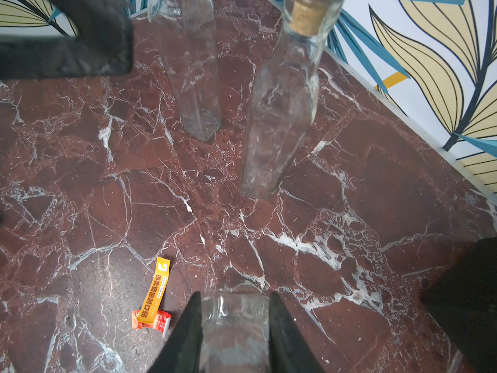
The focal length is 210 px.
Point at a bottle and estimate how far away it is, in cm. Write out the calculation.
Position in the image: (283, 97)
Endpoints: (253, 87), (317, 103)
Span in the image = sqrt((317 - 253)^2 + (103 - 87)^2) = 66 px
Actual span ≈ 5.0 cm
Depth = focal length * actual span / span in the image = 210 * 5.0 / 66 = 15.9 cm
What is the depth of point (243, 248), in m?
0.311
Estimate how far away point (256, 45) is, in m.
0.449
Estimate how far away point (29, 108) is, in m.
0.390
